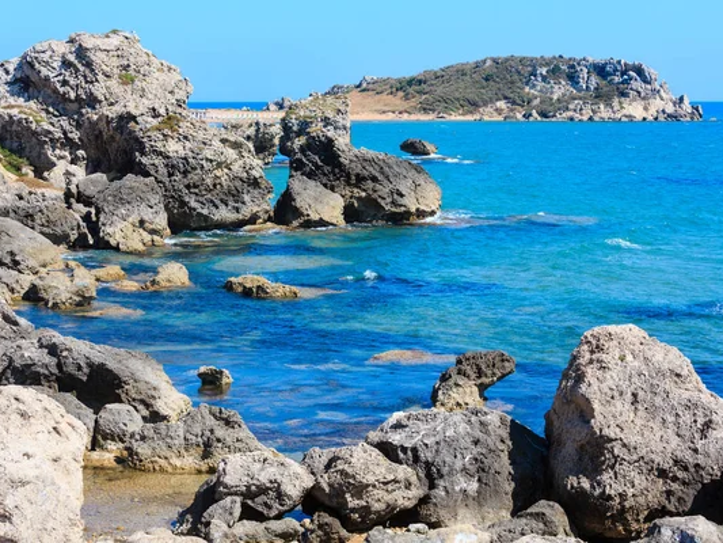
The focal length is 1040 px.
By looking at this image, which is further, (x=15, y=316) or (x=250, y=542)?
(x=15, y=316)

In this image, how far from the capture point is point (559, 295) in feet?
130

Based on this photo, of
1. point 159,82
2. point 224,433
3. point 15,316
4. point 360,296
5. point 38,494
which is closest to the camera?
point 38,494

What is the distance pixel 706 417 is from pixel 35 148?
52.1 metres

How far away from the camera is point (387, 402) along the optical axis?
78.7ft

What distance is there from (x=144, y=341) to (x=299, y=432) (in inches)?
376

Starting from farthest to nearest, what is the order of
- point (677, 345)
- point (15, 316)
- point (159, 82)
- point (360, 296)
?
point (159, 82) > point (360, 296) > point (677, 345) > point (15, 316)

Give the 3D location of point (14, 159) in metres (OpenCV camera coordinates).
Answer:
(-19.85, -6.40, 59.33)

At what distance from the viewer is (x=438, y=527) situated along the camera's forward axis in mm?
15073

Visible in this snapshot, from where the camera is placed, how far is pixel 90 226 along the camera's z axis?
153 ft

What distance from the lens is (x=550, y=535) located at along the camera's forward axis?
14014mm

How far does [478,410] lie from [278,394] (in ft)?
30.0

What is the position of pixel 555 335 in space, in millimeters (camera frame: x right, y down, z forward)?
(5970, 1983, 32083)

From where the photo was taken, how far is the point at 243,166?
52951 millimetres

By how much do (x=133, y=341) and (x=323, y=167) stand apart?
1191 inches

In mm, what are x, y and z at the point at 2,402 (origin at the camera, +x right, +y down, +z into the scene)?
(-4253, 1549, 12277)

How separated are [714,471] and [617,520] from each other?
4.92ft

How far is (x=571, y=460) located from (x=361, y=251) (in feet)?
112

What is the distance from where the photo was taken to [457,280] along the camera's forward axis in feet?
140

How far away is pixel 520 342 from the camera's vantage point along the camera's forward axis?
31119 mm

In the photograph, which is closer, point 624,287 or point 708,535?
point 708,535

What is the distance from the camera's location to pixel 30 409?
40.1 feet

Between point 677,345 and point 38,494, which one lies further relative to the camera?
point 677,345
